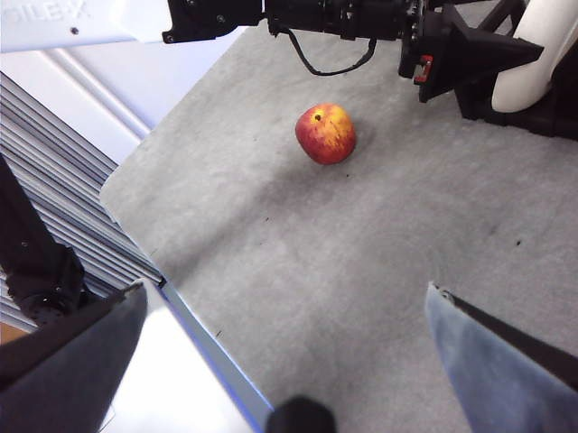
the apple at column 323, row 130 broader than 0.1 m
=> nope
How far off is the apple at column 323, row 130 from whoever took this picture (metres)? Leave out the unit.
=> 0.490
